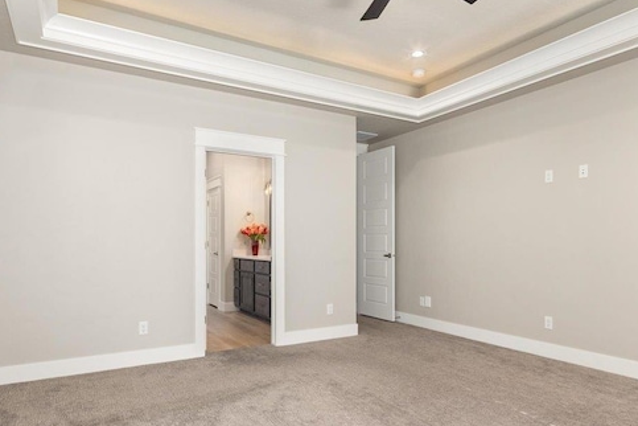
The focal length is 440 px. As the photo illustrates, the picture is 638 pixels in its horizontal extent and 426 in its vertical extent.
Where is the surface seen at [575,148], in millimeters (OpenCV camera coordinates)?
(2390, -592, 4071)

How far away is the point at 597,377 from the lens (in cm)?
349

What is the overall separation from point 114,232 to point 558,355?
4229mm

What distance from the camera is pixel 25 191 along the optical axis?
139 inches

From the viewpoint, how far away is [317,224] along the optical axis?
4.93 meters

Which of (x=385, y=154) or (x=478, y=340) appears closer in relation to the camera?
(x=478, y=340)

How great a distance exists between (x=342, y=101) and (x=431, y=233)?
2.06m

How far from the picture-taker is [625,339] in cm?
359

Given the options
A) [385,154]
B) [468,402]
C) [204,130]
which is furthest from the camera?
[385,154]

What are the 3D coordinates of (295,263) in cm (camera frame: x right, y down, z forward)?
(-26, 56, 477)

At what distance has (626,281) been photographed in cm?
362

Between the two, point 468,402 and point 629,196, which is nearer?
point 468,402

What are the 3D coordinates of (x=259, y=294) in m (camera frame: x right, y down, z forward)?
(-0.82, 1.13, 6.01)

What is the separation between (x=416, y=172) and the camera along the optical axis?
5.83 metres

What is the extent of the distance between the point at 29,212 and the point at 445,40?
401 cm

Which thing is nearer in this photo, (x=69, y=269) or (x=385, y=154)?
(x=69, y=269)

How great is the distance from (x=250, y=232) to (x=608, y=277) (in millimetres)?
4738

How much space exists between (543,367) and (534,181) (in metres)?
1.80

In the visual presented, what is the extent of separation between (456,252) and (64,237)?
4075mm

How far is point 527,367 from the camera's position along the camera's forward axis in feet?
12.4

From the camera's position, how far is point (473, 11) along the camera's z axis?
12.4 feet

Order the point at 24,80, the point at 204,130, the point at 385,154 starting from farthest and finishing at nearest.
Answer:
the point at 385,154, the point at 204,130, the point at 24,80

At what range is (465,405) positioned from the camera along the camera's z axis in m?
2.89
